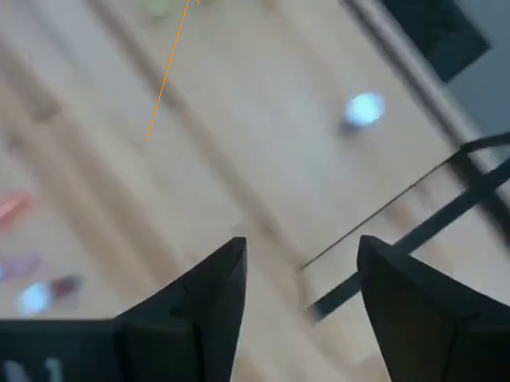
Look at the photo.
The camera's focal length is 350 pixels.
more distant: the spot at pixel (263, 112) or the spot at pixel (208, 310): The spot at pixel (263, 112)
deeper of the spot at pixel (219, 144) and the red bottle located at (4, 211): The red bottle located at (4, 211)
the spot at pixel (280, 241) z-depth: 39.6 centimetres
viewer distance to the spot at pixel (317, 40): 34.9 centimetres
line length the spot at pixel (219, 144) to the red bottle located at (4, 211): 27.6 centimetres
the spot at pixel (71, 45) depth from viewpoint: 41.2 centimetres
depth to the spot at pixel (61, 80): 41.3 centimetres
